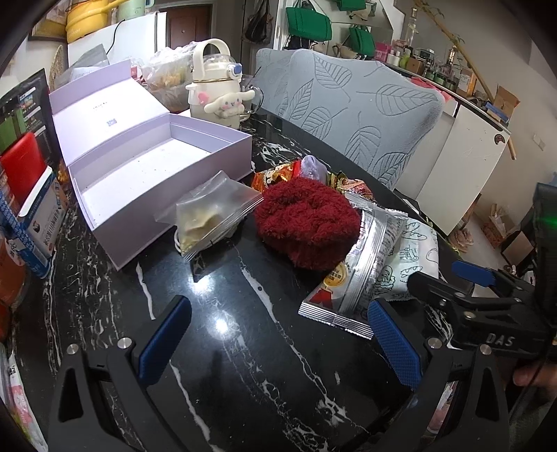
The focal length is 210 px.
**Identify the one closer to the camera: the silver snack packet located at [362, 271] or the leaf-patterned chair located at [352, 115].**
silver snack packet

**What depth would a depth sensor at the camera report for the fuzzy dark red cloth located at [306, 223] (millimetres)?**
160

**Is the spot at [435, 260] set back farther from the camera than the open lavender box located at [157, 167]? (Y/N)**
N

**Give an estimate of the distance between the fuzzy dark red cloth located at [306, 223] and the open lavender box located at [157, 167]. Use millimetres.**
271

